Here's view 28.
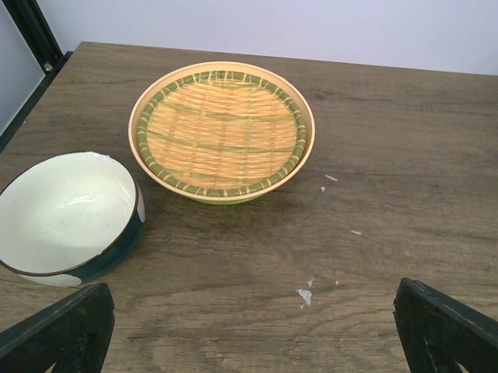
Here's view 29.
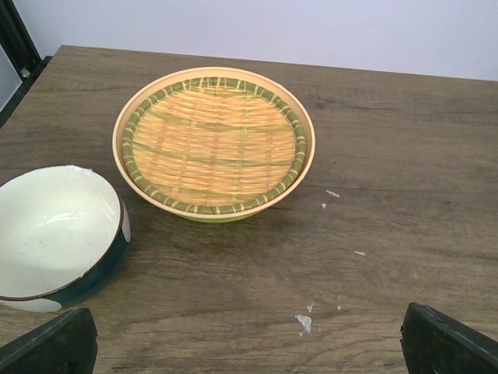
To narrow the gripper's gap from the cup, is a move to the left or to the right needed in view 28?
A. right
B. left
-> B
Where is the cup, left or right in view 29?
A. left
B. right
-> A
